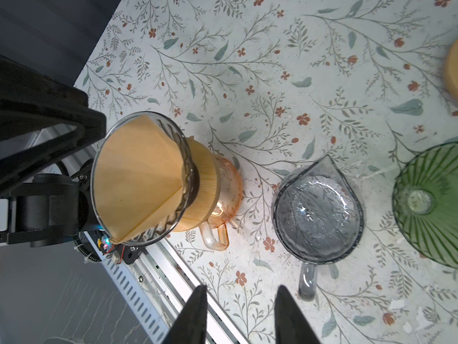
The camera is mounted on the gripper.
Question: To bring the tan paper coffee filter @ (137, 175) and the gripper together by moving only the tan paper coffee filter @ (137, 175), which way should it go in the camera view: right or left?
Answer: Right.

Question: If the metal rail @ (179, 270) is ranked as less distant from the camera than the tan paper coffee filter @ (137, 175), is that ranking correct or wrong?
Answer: Wrong.

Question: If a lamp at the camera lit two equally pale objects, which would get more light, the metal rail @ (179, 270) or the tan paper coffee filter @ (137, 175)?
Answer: The tan paper coffee filter.

